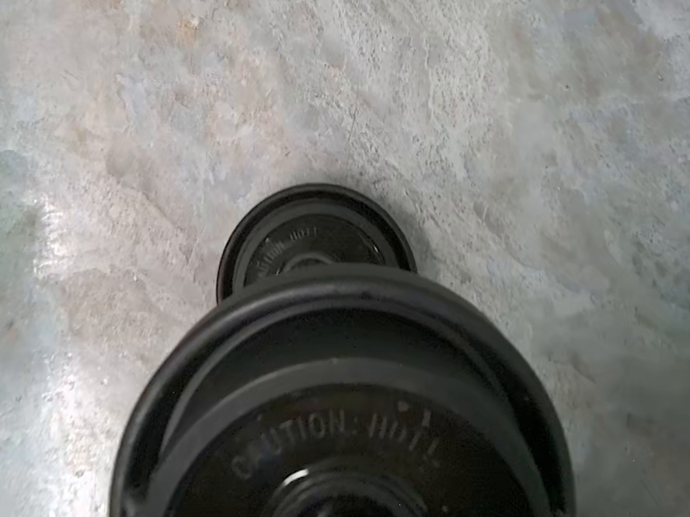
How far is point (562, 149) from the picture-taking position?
0.288m

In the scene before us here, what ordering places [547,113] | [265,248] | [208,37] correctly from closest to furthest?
[265,248] → [208,37] → [547,113]

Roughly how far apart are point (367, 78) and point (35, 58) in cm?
16.6

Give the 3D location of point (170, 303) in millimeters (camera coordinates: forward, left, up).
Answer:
(255, 84, -20)

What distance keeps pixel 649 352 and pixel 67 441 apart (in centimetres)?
29.6

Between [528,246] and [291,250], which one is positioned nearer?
[291,250]

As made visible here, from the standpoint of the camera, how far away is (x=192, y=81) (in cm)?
26.4

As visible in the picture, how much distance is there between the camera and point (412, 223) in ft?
0.897

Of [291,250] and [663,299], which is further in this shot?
[663,299]

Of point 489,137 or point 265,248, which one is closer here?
point 265,248

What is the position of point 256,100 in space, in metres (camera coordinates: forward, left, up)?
(0.267, 0.045, 0.077)

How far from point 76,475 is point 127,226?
11.0 cm

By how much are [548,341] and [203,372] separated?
8.96 inches

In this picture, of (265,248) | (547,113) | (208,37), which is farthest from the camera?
(547,113)

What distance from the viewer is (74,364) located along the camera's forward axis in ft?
0.811

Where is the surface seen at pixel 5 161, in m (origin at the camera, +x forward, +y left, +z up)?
(0.249, 0.163, 0.044)

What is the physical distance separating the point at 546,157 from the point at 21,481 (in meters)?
0.299

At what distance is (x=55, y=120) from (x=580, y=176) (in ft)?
0.898

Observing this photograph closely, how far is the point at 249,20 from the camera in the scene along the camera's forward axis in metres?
0.270

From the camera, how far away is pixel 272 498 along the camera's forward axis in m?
0.081

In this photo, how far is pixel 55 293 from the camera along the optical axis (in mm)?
248

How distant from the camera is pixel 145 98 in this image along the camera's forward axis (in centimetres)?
26.0

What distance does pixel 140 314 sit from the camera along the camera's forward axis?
253 mm
